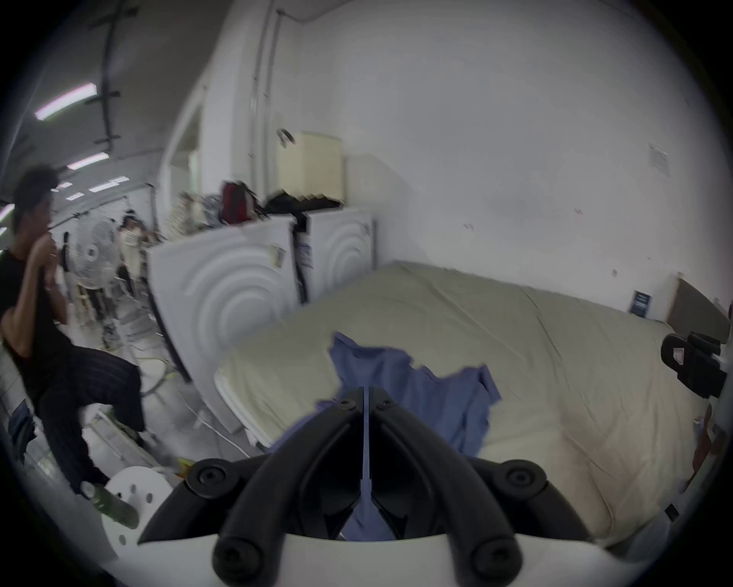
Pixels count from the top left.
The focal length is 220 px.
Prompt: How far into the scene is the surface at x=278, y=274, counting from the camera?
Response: It's roughly 0.778 meters from the lens.

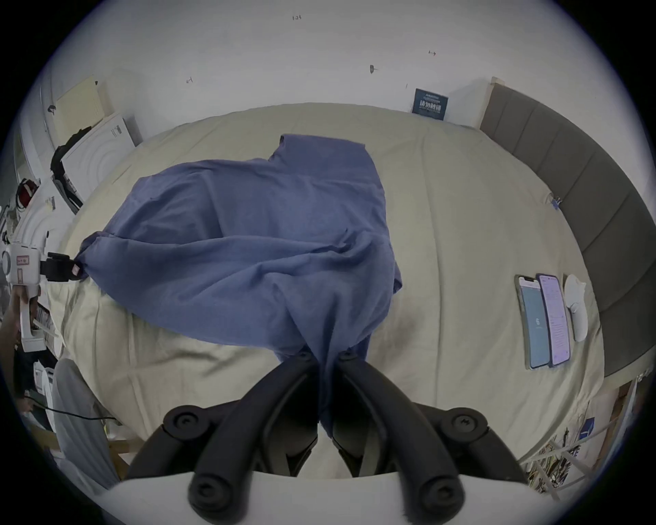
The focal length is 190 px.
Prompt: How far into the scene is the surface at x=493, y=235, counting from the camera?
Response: It's roughly 0.242 meters from the lens.

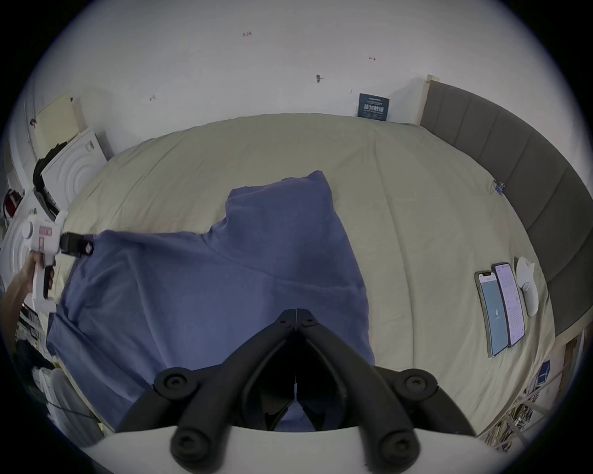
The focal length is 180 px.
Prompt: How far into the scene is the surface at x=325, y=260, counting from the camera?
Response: It's roughly 0.200 meters from the lens.

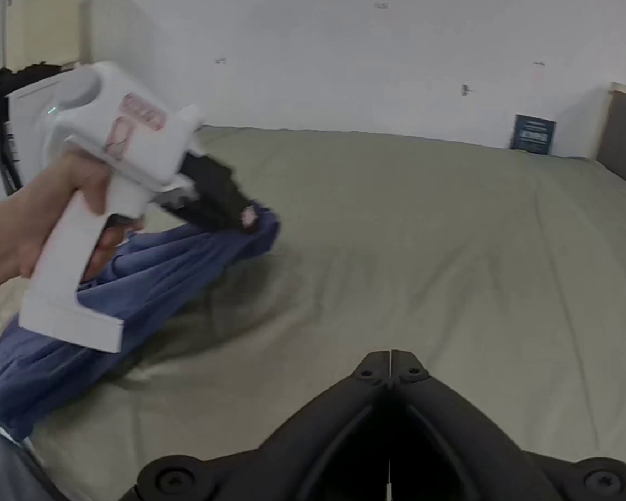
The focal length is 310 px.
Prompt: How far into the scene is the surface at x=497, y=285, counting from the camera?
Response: It's roughly 0.396 meters from the lens.

